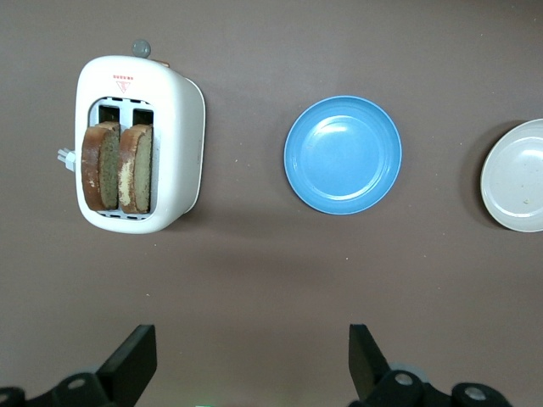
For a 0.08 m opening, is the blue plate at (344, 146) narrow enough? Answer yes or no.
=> no
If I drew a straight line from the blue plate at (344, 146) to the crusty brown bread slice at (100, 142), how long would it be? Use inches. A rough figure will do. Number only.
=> 15
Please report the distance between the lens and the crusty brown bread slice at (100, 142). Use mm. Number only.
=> 362
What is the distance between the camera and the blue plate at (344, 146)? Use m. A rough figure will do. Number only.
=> 0.56
